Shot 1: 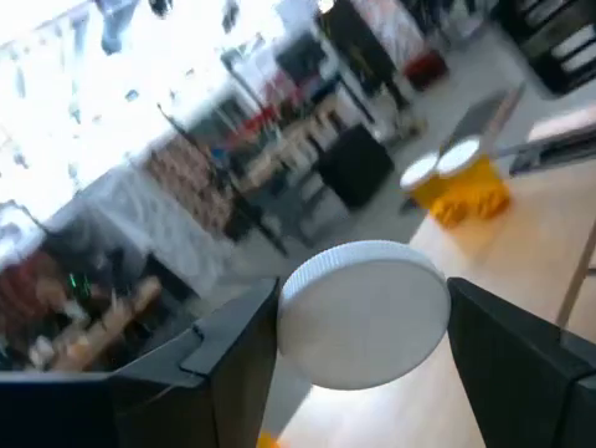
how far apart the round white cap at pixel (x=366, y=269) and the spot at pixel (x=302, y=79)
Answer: Estimated: 4.42 meters.
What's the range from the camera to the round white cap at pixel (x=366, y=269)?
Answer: The round white cap at pixel (x=366, y=269) sits about 0.09 meters away.
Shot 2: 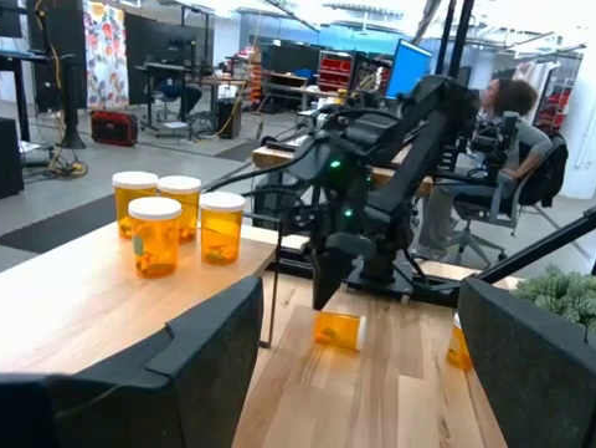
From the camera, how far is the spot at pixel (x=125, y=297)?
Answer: Close to 0.36 meters.
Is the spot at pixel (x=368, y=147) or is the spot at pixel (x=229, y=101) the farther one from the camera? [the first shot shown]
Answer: Probably the spot at pixel (x=229, y=101).
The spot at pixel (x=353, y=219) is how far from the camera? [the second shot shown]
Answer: Maybe 0.52 meters.
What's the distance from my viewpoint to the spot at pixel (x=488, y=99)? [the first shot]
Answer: About 3.19 meters.
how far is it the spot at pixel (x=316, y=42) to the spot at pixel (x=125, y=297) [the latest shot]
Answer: My estimate is 5.13 meters.
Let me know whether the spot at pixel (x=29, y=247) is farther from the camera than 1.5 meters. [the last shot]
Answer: Yes.
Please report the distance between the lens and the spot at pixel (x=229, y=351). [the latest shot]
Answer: I'd say 0.08 meters.
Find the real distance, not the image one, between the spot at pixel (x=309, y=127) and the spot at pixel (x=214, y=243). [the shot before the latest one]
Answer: Estimated: 1.57 meters.
